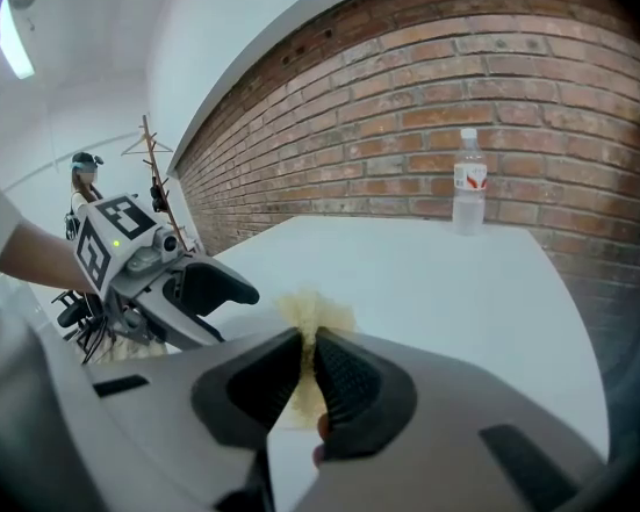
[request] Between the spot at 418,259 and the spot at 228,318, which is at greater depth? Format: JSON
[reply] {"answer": "spot at 418,259"}
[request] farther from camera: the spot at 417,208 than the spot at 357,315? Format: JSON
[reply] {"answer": true}
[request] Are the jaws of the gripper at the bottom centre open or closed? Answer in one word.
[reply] Closed
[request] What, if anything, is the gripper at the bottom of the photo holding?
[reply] It is holding a pale yellow, fibrous, sponge-like object between its jaws.
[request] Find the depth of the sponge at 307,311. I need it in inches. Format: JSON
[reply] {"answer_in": 4.7}
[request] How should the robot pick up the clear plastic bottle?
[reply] Grip it gently and keep it upright.
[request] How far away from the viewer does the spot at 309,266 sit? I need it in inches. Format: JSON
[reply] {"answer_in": 14.2}
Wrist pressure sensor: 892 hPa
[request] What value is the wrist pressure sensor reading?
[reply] 892 hPa
